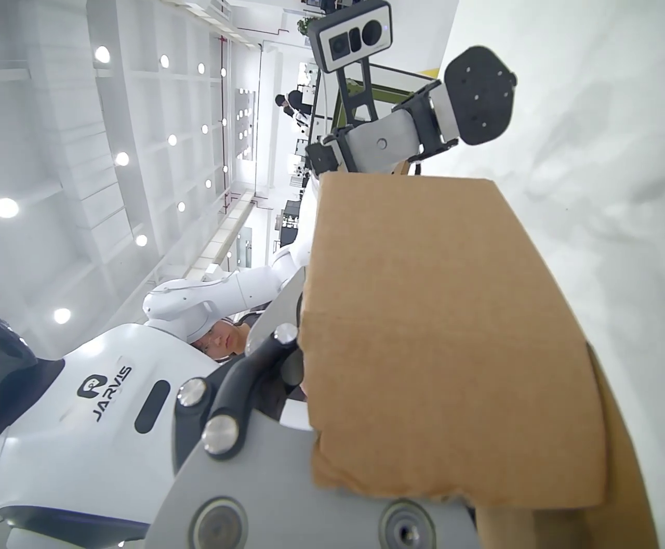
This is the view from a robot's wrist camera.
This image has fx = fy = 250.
Prompt: the depth at point (83, 231) in m? Leave out the unit.
Response: 3.75

Prompt: Is point (179, 333) farther from the camera than the cardboard near (442, 339), or is it the other way around?
Response: point (179, 333)

Prompt: What depth does the camera see point (424, 330) at in m? Leave out the unit.
Response: 0.06

Prompt: Answer this for the image: point (64, 323) closer to the camera than point (400, 83)? True or false?
Response: false

Prompt: What's the camera depth reading for point (275, 117) in m? Leave out the unit.
Response: 6.25

Prompt: Depth of point (253, 189) from the viewer in m? Leave out the unit.
Response: 6.89

